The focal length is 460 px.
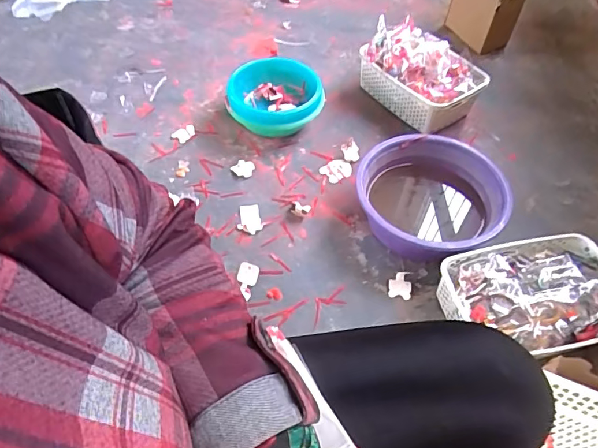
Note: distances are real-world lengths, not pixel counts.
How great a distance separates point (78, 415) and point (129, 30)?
63.29 inches

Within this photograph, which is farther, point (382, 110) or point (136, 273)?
point (382, 110)

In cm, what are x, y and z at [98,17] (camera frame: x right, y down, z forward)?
(-69.4, -71.8, 154.2)

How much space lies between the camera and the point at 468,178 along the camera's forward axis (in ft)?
3.259

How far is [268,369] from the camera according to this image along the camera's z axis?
26.3 cm

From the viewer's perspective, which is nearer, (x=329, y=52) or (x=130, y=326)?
(x=130, y=326)

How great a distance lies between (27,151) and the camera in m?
0.169

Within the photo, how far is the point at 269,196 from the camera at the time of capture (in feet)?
3.412

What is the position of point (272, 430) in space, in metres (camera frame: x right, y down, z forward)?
(-0.014, 0.106, 0.236)

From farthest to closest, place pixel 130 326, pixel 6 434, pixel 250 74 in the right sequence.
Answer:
pixel 250 74 > pixel 130 326 > pixel 6 434

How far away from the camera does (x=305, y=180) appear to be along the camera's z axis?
3.498 ft

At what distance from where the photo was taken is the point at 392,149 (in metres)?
0.997

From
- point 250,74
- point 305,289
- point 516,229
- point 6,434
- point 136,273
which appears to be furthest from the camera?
point 250,74

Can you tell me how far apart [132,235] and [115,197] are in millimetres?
25

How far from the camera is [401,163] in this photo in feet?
3.342

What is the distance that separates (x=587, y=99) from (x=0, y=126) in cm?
139.8

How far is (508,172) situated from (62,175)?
3.607 feet

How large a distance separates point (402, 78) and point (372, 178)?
303 millimetres

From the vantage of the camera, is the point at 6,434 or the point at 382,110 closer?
the point at 6,434

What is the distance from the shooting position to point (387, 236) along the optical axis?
90.9cm

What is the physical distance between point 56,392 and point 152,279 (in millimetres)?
115

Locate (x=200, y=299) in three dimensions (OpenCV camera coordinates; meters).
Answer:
(-0.060, 0.047, 0.278)

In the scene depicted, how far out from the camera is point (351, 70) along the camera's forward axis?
1382 mm
